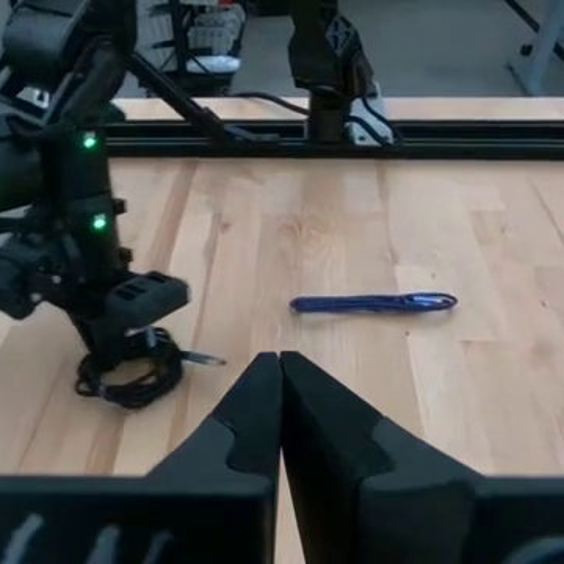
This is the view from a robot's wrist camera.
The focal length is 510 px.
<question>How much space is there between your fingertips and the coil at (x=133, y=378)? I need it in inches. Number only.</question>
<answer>12.7</answer>
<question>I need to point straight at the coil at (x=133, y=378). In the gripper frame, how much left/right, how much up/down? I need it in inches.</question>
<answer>left by 3.4, down by 6.4</answer>
